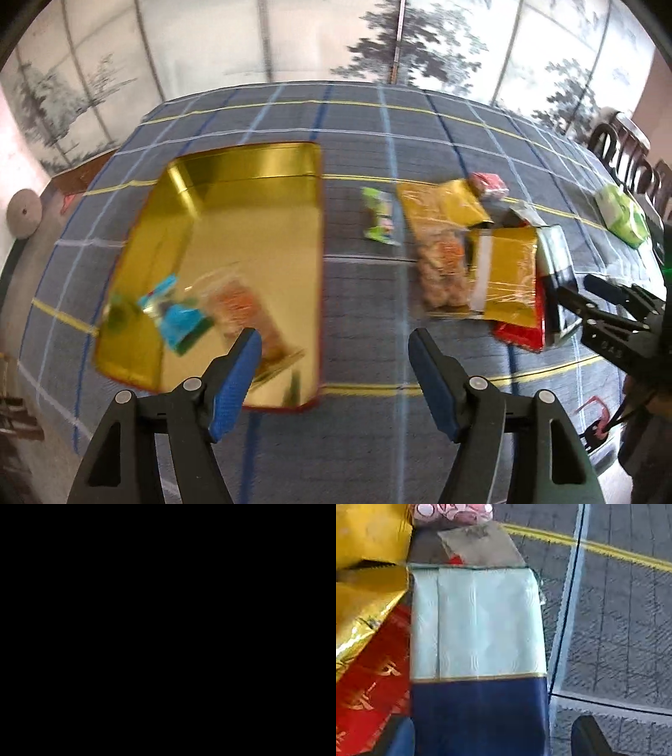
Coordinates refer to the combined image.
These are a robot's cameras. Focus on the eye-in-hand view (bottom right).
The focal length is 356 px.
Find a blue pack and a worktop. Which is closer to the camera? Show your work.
Blue pack: at (481, 690), depth ≈ 13.3 cm
Worktop: at (671, 551), depth ≈ 22.3 cm
Comparison: 13.3 < 22.3
Answer: blue pack
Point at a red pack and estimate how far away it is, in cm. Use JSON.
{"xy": [347, 725], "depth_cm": 14.0}
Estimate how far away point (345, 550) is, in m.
0.19
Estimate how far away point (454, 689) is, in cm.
13.3
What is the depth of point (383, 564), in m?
0.20
